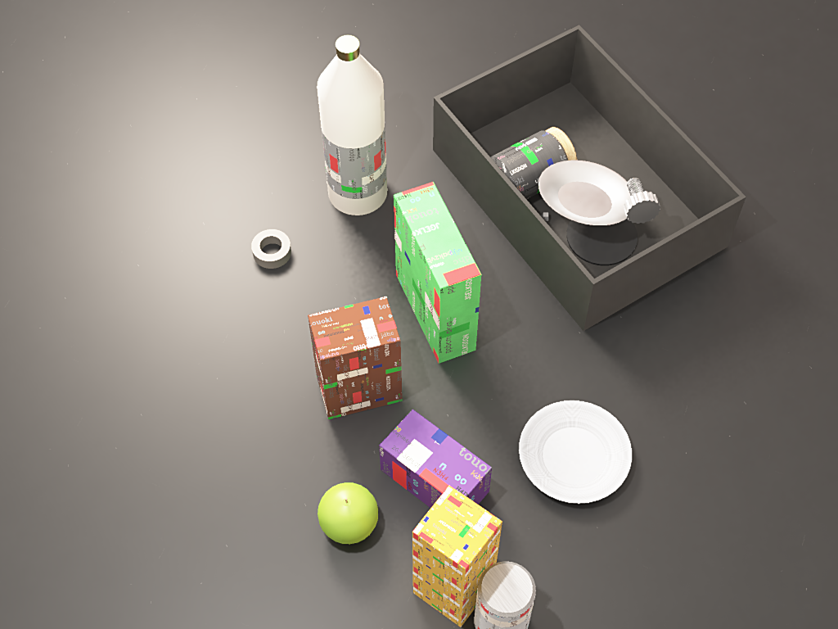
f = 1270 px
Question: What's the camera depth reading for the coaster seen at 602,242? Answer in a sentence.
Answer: The depth is 1.83 metres.

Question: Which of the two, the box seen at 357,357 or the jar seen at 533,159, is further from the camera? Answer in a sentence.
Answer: The jar, it's more distant.

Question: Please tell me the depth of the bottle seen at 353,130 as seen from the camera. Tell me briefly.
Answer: Estimated at 1.70 metres.

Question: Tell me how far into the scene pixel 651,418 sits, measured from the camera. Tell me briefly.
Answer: 1.69 metres or so.

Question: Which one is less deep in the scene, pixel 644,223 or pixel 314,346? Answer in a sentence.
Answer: I'd say pixel 314,346.

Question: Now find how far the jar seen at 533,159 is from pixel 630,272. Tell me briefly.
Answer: Close to 0.24 metres.

